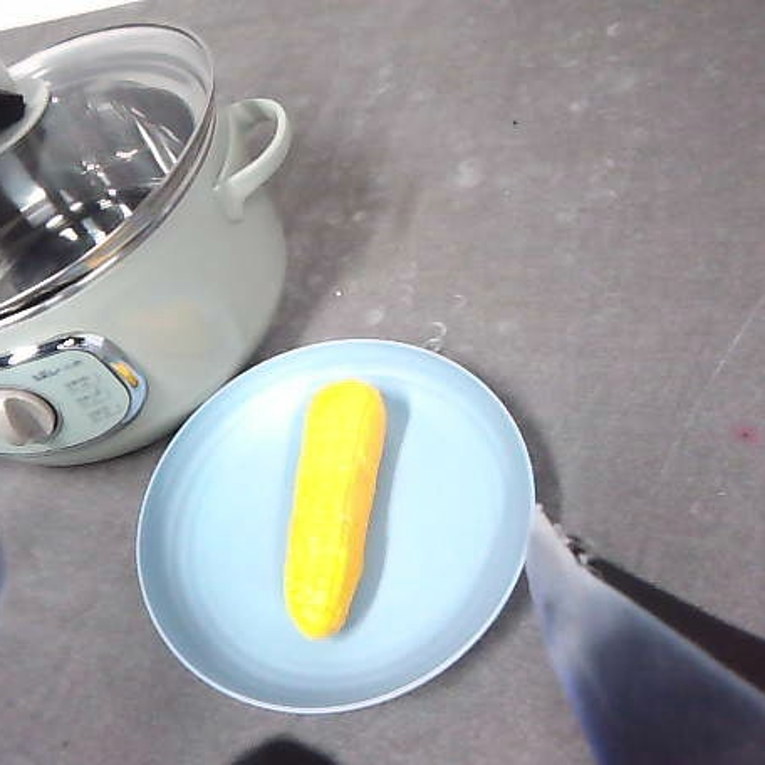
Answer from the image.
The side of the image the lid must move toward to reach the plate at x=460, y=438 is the right.
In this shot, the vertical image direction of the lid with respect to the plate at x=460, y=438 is up.
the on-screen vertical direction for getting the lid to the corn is down
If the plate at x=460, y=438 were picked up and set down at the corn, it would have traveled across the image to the left.
